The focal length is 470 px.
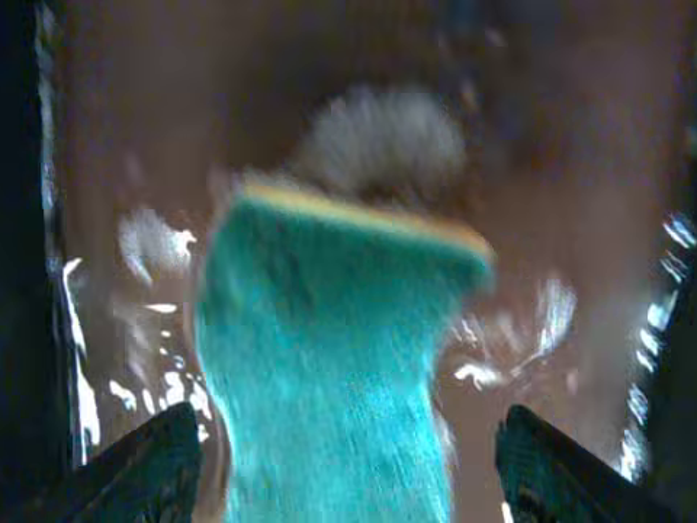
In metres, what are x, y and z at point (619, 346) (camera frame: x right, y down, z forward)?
(0.083, 0.026, 0.144)

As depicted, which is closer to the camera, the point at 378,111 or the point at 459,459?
the point at 378,111

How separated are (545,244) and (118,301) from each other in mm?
125

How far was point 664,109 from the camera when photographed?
0.131 metres

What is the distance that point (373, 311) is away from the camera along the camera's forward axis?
135 millimetres

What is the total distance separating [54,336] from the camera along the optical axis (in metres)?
0.131

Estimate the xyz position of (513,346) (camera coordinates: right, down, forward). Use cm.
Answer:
(5.0, 2.6, 14.3)

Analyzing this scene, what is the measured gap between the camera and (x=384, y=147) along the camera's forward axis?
0.426ft

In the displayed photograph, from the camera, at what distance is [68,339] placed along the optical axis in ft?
0.447

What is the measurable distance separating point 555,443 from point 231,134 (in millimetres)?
105

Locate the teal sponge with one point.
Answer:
(333, 362)

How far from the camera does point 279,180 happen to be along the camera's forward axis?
0.130 meters

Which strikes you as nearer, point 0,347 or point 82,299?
point 0,347

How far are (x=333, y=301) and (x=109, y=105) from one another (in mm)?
80

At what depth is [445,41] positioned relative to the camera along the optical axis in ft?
0.410

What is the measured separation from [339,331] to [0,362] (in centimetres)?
8.4

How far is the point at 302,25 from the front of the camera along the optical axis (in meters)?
0.123
